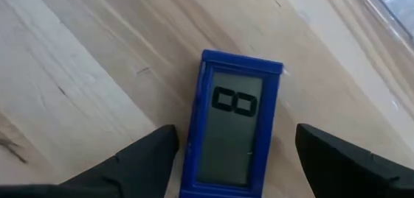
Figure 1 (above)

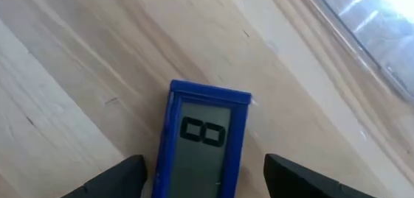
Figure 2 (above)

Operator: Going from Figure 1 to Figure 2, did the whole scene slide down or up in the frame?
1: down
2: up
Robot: 1
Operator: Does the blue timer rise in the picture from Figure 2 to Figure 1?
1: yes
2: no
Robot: 1
